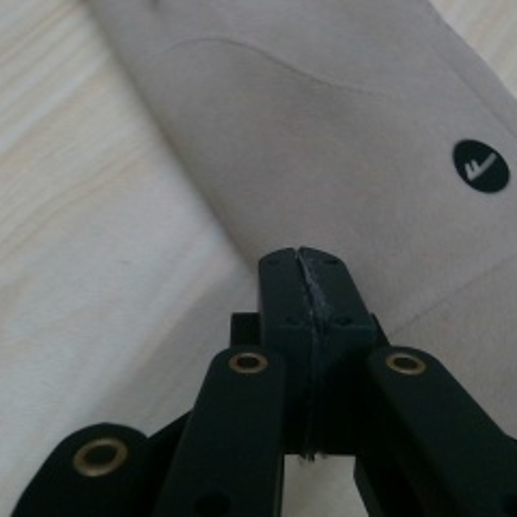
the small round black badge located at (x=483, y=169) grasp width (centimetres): 1.6
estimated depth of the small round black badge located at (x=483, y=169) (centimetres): 11.1
